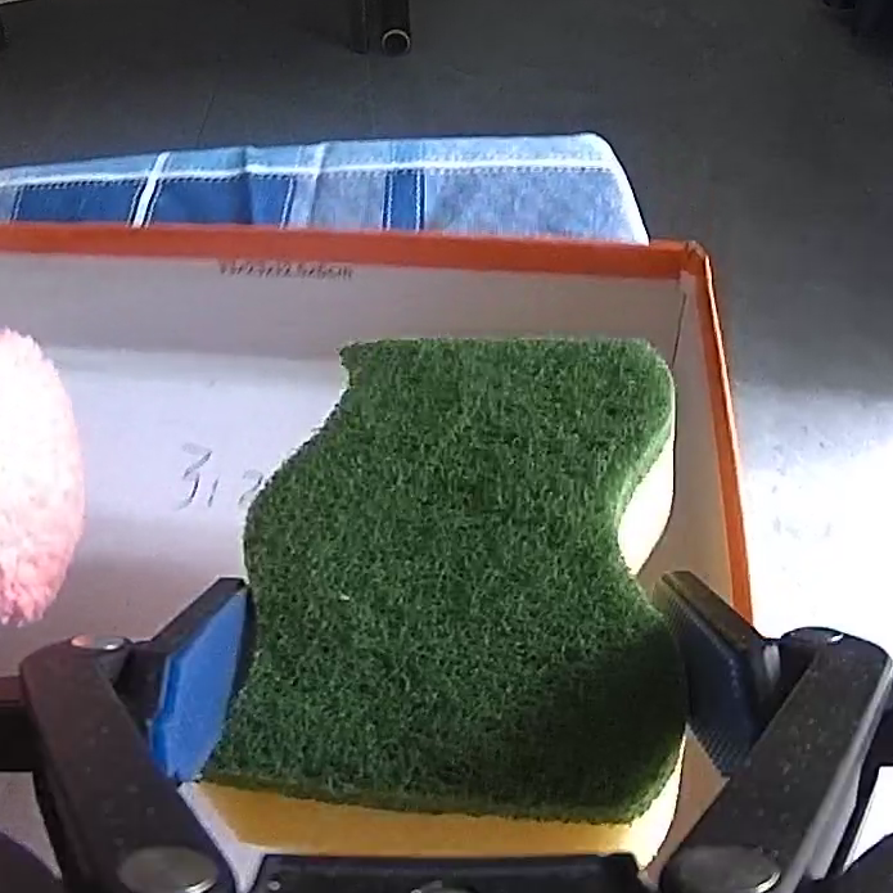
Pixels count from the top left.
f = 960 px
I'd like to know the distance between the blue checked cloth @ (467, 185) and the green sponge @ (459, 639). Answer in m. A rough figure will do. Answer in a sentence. The blue checked cloth @ (467, 185) and the green sponge @ (459, 639) are 0.27 m apart.
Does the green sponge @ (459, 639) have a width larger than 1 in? Yes
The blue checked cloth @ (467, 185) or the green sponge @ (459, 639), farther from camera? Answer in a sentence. Measured from the camera, the farther of the blue checked cloth @ (467, 185) and the green sponge @ (459, 639) is the blue checked cloth.
